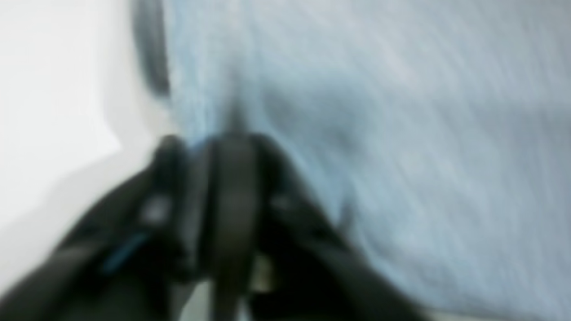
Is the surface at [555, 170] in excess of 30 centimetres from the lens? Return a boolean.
false

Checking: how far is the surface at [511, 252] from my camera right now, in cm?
18.8 centimetres

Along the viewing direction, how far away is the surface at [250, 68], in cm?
14.7 centimetres

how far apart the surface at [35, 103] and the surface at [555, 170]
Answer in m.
0.195 metres

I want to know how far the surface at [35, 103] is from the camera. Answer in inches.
4.3 inches

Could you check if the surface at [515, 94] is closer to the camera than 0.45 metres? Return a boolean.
true

